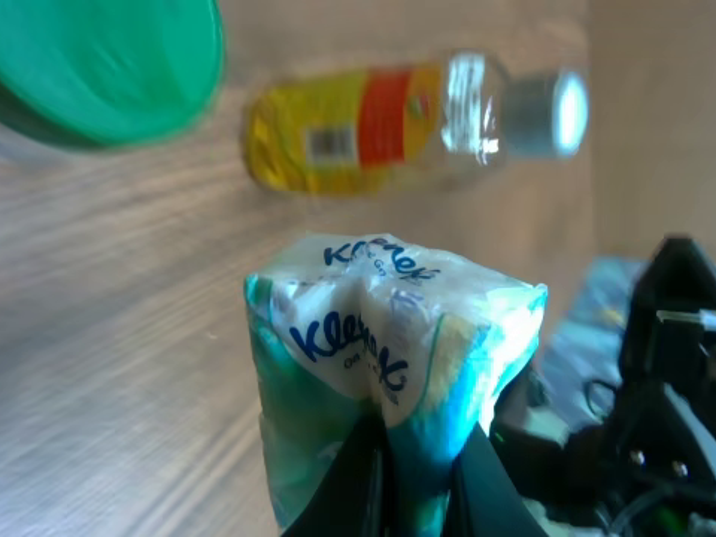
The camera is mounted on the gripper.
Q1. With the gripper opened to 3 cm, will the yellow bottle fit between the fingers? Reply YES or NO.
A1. NO

